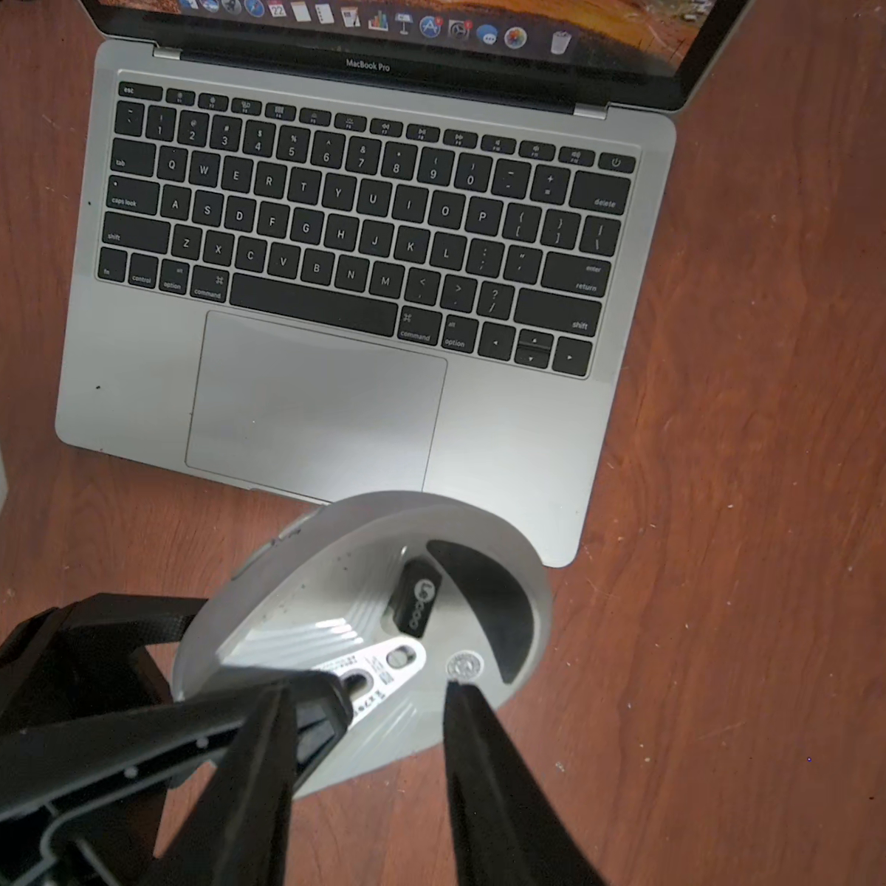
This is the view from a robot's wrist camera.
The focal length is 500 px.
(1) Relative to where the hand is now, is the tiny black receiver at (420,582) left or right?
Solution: It's right for the tiny black receiver at (420,582).
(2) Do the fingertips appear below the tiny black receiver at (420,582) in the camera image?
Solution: Yes.
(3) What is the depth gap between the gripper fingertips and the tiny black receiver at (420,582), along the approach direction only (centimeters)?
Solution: Approximately 3.7 centimeters.
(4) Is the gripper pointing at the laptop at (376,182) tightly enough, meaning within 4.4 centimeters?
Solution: no
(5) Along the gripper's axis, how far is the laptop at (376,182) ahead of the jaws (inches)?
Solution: 8.9 inches more.
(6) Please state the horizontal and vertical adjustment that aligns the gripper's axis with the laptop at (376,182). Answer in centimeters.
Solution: Go 0.1 centimeters to the left and 8.2 centimeters up.
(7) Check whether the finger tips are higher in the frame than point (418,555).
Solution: No.
